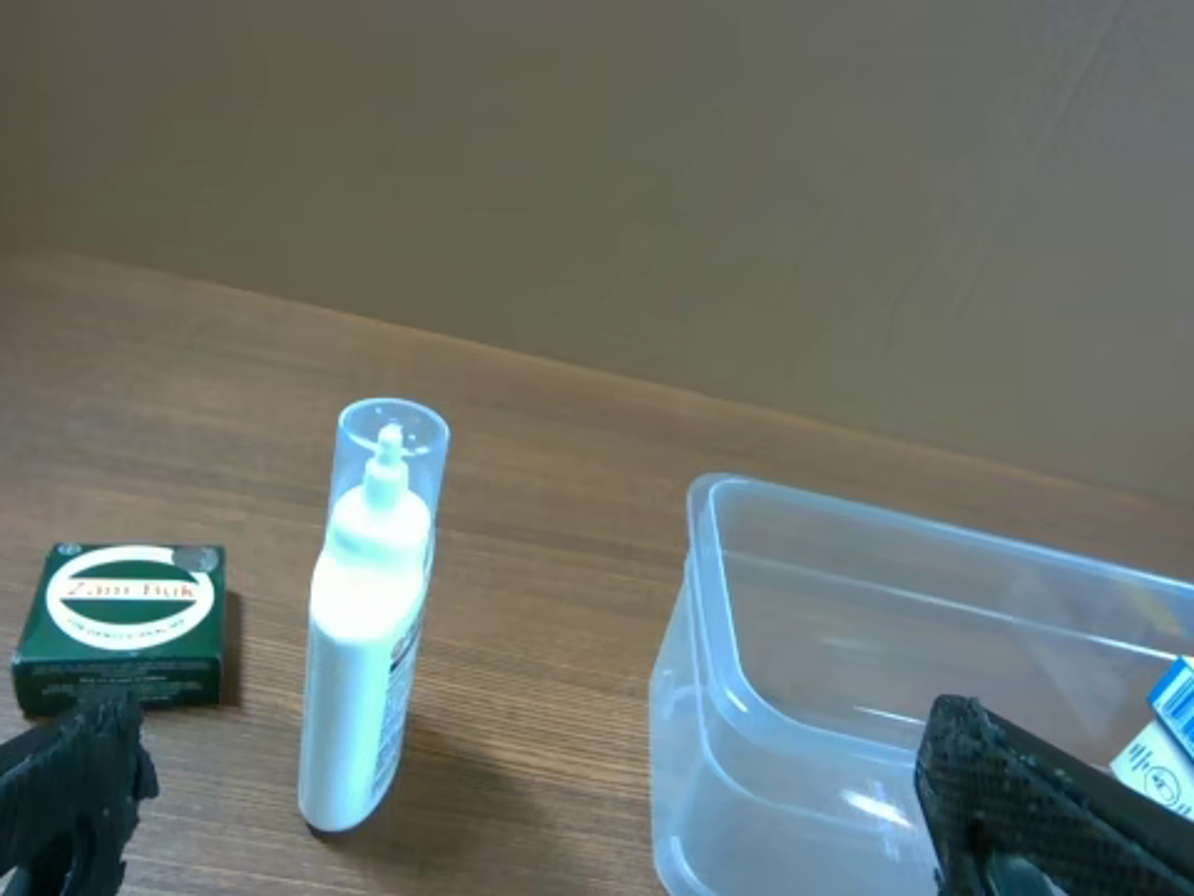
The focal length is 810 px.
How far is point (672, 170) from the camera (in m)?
0.54
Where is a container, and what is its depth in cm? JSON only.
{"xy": [859, 611], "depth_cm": 32.9}
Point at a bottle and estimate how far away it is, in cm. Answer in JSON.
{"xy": [371, 571], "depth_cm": 21.1}
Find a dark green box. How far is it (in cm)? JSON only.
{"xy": [123, 635], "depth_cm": 27.5}
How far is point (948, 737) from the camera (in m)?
0.09
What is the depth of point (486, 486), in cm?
44.8
